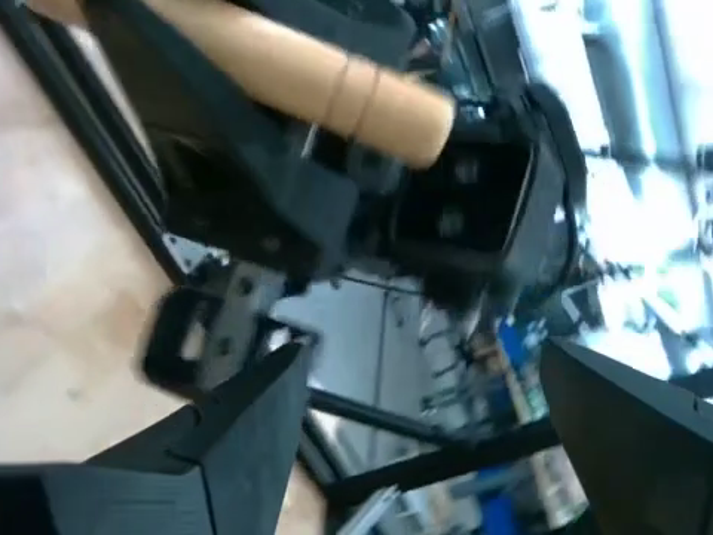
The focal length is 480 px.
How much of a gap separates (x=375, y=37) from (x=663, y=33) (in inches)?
166.92

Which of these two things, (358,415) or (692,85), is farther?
(692,85)

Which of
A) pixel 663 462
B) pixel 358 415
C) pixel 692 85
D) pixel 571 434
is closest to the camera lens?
pixel 663 462

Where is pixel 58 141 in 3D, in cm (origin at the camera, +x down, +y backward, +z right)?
(-11.9, -46.7, -28.3)

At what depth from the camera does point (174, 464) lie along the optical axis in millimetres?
58

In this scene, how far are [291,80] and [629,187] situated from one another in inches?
175.72

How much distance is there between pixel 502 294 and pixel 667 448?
3.68 inches

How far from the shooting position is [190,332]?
0.165 metres

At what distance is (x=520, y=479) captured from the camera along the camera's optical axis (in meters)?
3.638

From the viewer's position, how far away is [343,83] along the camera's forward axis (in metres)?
0.110

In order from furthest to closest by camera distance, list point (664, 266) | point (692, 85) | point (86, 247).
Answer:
point (664, 266) → point (692, 85) → point (86, 247)

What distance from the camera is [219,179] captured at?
13.6 centimetres

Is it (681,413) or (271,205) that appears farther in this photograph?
(271,205)

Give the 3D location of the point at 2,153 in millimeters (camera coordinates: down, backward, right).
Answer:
(-93, -404, -291)

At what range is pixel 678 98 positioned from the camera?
342.8cm

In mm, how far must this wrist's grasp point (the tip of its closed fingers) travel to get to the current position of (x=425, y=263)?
56

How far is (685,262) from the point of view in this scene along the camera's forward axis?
3.735 m

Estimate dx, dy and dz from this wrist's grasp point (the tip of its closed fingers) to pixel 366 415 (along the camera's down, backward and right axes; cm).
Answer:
(16.9, -50.6, -0.2)

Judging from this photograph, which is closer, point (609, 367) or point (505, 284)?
point (609, 367)

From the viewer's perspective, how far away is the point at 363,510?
2.141ft

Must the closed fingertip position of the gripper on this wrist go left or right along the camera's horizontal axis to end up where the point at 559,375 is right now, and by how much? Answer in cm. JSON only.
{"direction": "right", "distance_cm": 2.7}

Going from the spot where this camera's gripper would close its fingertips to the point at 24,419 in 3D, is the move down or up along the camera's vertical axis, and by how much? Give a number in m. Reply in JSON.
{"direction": "down", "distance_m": 0.086}

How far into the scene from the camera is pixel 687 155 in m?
3.503

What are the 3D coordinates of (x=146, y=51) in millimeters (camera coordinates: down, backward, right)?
(-46, -103, -44)

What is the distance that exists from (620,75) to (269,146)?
443.9 centimetres

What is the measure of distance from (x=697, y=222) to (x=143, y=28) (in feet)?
14.437

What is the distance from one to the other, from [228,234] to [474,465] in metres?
0.592
